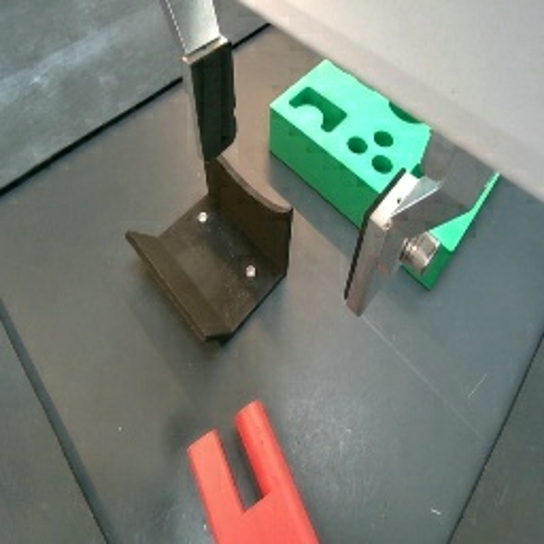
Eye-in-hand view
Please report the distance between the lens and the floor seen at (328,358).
about 304 mm
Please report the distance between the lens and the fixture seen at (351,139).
about 364 mm
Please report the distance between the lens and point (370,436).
about 274 mm
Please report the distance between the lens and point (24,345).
about 306 mm
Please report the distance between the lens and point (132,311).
about 323 mm
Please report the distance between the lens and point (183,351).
about 306 mm
